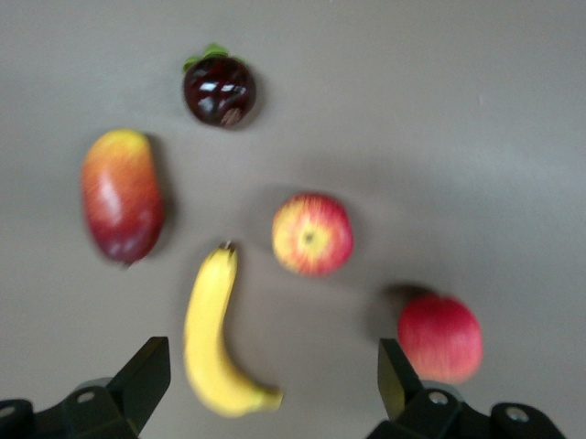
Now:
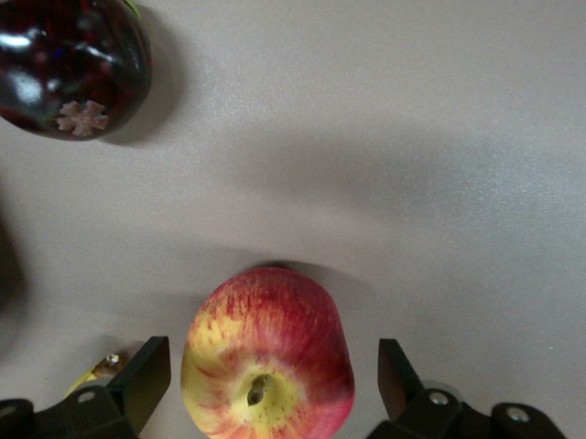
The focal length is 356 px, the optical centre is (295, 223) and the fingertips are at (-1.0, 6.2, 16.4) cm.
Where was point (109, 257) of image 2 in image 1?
[225, 190]
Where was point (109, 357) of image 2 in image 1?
[226, 240]
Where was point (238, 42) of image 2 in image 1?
[292, 79]
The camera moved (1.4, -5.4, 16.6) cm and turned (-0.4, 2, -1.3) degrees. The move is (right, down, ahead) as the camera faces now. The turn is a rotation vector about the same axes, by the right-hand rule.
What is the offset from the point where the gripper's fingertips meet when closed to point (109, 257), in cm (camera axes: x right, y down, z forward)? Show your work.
Match in image 1: (225, 190)
Lens distortion: small
Without the rotation = (225, 190) rotated by (0.4, -2, 1.3) degrees = (213, 185)
Shift in x = 213 − 109 = 104 px
Pixels from centre = 213 − 295 = -82 px
Depth = (focal length × move right − pixels from centre × move ahead) ÷ shift = (356 × 1.4 − (-82) × 16.6) ÷ 104 = (498.4 − (-1361.2)) ÷ 104 = 1859.6 ÷ 104 = 17.9 cm
Right of the camera = (x − centre x) × depth ÷ focal length = (109 − 295) × 17.9 ÷ 356 = -9.4 cm
Down from the camera = (y − centre y) × depth ÷ focal length = (257 − 223) × 17.9 ÷ 356 = 1.7 cm
From the fingertips = (right, down, depth) − fingertips = (-9.4, 1.7, 17.9) − (-1.0, 6.2, 16.4) = (-8.4, -4.5, 1.5) cm
Between the fingers? no
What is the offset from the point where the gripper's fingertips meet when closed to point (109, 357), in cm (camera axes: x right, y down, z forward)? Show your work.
Match in image 1: (226, 240)
Lens distortion: small
Without the rotation = (226, 240) rotated by (0.4, -2, 1.3) degrees = (213, 236)
Shift in y = 236 − 357 = -121 px
Pixels from centre = 236 − 223 = 13 px
Depth = (focal length × move down − pixels from centre × move ahead) ÷ shift = (356 × (-5.4) − 13 × 16.6) ÷ (-121) = (-1922.4 − 215.8) ÷ (-121) = -2138.2 ÷ (-121) = 17.7 cm
Right of the camera ≈ -9.4 cm
Down from the camera ≈ 6.7 cm
From the fingertips = (right, down, depth) − fingertips = (-9.4, 6.7, 17.7) − (-1.0, 6.2, 16.4) = (-8.4, 0.5, 1.3) cm
Between the fingers? no
